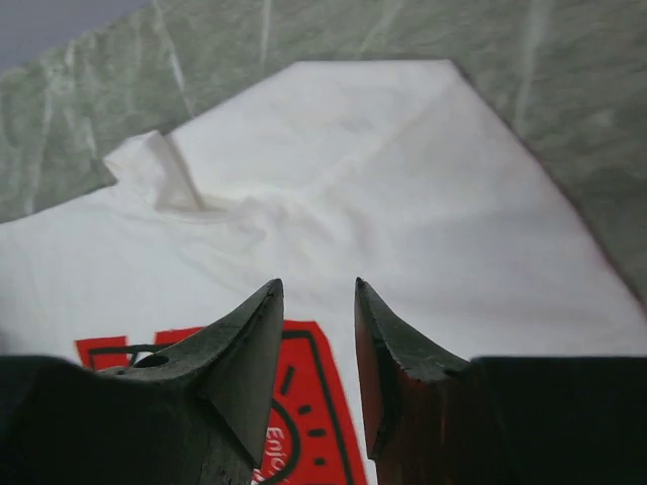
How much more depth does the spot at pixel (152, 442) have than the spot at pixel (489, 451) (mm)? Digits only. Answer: 21
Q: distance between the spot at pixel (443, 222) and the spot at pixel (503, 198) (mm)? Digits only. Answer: 33
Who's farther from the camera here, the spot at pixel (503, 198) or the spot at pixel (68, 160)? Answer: spot at pixel (68, 160)
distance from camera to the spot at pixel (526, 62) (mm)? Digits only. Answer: 188
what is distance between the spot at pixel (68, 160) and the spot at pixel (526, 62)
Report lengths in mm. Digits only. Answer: 333
